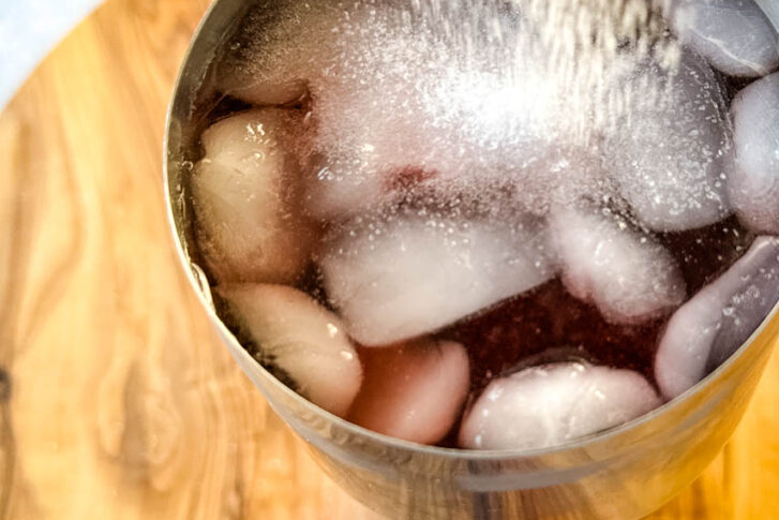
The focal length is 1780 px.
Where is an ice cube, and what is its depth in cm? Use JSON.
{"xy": [427, 269], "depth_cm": 27.6}
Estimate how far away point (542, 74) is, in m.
0.298
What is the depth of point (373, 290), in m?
0.274
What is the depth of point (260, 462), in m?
0.317
